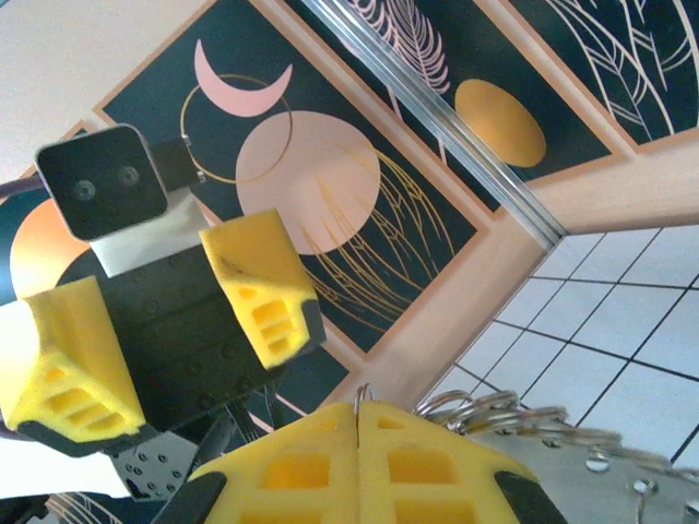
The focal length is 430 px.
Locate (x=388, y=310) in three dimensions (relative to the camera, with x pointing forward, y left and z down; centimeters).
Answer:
(77.8, -7.0, 7.9)

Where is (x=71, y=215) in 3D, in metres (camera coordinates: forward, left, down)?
(0.177, 0.115, -0.021)

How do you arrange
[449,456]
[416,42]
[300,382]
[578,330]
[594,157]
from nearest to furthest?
[449,456]
[578,330]
[594,157]
[416,42]
[300,382]

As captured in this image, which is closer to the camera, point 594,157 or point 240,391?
point 240,391

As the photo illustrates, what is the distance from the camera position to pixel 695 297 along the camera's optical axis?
436 millimetres

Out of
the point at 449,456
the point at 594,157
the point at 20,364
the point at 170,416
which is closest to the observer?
the point at 449,456

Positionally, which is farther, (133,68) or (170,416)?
(133,68)

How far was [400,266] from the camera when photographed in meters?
0.781

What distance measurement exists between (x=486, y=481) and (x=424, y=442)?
0.013 meters

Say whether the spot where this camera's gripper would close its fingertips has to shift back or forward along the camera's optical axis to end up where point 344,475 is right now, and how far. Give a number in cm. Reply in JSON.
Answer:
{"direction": "back", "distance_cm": 3.0}

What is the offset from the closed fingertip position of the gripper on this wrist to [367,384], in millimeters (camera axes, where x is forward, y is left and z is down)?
(677, -31, 177)

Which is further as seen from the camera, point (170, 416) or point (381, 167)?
point (381, 167)

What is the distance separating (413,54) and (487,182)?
26.0 cm

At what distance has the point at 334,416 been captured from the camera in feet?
0.269

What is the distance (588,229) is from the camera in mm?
737

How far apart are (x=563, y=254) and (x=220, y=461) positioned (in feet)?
2.462

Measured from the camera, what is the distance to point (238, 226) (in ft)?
0.404

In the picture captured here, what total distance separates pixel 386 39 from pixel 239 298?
73.8cm

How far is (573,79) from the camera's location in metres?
0.513

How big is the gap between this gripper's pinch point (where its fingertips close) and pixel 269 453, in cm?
2.8

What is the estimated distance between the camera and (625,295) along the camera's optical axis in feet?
1.714

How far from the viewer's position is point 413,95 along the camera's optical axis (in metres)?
0.760

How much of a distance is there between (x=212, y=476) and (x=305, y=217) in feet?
2.320

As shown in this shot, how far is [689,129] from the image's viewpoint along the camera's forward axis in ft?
1.490

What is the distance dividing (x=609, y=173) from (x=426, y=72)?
331 mm

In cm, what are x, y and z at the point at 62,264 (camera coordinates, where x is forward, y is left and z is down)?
(70.1, 46.9, -0.3)

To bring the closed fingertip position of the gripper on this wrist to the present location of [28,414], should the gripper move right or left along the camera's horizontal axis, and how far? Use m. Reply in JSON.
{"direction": "left", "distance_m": 0.086}
